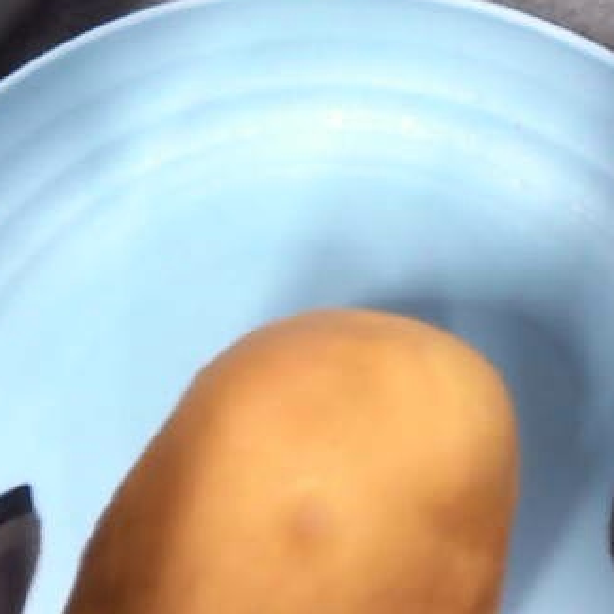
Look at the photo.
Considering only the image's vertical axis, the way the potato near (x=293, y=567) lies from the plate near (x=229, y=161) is down.
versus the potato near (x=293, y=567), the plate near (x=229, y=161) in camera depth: farther
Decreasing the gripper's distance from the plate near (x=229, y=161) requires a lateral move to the left.
